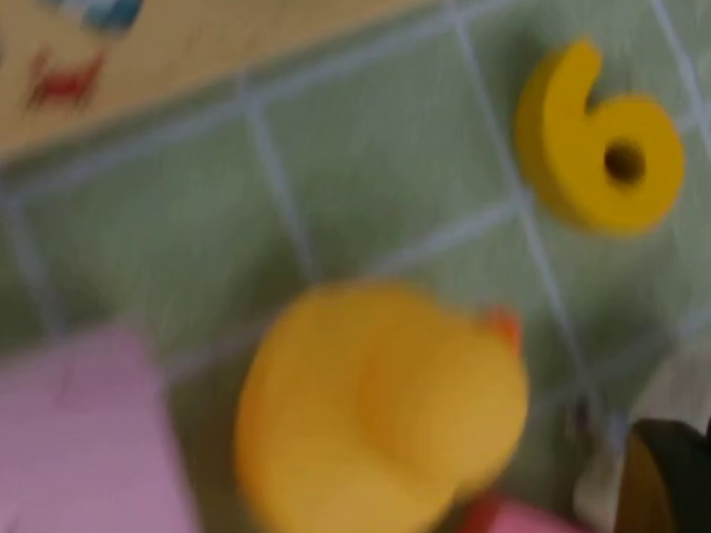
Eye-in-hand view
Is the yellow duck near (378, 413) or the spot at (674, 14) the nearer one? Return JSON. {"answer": "yellow duck near (378, 413)"}
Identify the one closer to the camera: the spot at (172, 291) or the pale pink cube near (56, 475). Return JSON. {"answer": "pale pink cube near (56, 475)"}
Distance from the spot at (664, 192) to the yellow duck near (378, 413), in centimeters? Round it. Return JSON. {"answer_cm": 9}
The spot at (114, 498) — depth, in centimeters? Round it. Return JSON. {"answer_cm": 15}
